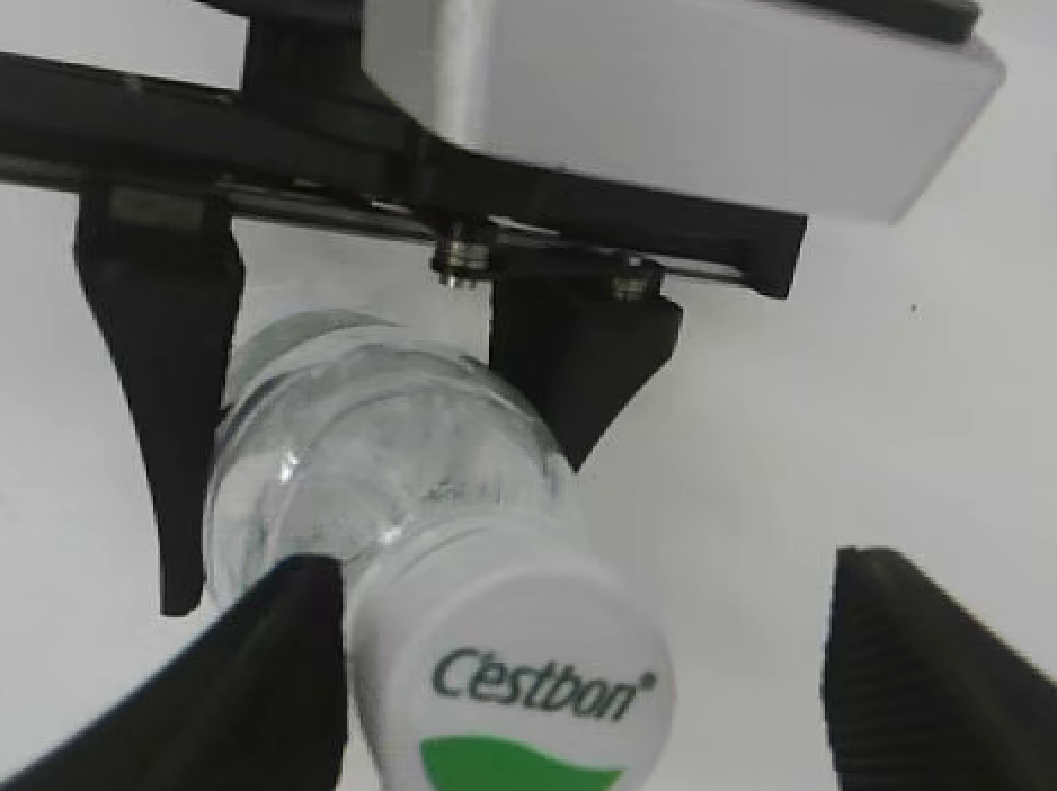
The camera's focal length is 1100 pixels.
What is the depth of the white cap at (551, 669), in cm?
13.4
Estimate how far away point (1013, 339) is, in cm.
39.0
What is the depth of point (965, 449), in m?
0.386
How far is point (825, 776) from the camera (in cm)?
37.1
